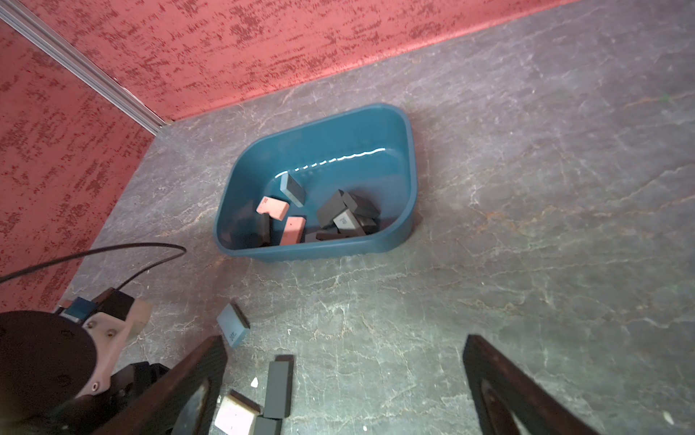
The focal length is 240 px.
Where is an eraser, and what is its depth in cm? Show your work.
Position in the image: (233, 325)
Opposite edges: (223, 309), (242, 339)
Size in pixels = sqrt((242 - 223)**2 + (339 - 309)**2) = 36 px
Physical size ~ 4.6 cm
Depth = focal length * physical size / size in pixels = 240 * 4.6 / 36 = 30.7 cm
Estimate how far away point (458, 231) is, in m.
0.255
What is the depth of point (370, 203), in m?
0.294
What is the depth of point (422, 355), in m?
0.219
